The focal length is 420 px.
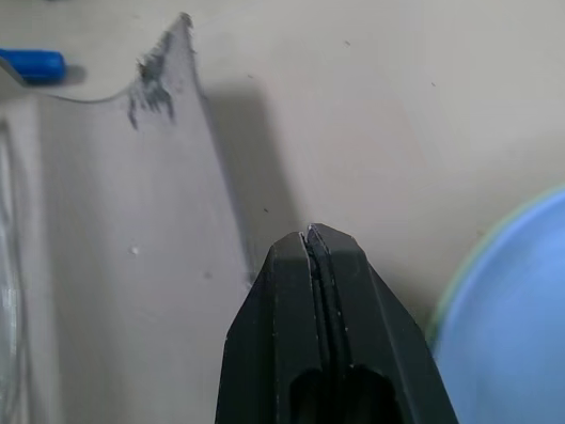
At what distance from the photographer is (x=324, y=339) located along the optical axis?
6.4 centimetres

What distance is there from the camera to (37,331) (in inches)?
4.60

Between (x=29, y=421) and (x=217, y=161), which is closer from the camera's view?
(x=29, y=421)

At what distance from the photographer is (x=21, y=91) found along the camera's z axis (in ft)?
0.477

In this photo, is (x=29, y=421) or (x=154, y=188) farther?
(x=154, y=188)

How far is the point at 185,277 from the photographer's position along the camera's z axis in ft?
0.431

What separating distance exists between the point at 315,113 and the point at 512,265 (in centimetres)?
8.5

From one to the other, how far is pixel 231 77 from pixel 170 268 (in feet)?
0.257

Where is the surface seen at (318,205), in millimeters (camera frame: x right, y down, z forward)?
(13, -2, 147)

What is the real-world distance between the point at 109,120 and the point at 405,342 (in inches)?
5.14

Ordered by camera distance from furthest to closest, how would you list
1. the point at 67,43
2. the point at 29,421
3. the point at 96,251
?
the point at 67,43 > the point at 96,251 > the point at 29,421

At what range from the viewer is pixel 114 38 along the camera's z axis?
6.55 inches

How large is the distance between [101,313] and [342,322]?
8.8 centimetres

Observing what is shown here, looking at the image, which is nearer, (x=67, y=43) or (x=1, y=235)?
(x=1, y=235)

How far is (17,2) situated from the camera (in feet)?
0.560

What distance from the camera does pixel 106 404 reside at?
4.48 inches

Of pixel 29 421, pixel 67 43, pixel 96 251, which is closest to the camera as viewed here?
pixel 29 421

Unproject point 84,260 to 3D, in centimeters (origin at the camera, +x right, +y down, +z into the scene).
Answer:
(-6.2, 1.5, 13.0)

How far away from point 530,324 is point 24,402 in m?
0.148

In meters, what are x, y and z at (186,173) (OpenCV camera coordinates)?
(-0.033, -0.013, 0.145)

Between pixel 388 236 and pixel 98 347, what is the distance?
0.323 ft

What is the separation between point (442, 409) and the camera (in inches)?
2.22

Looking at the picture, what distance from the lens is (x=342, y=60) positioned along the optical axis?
0.175m
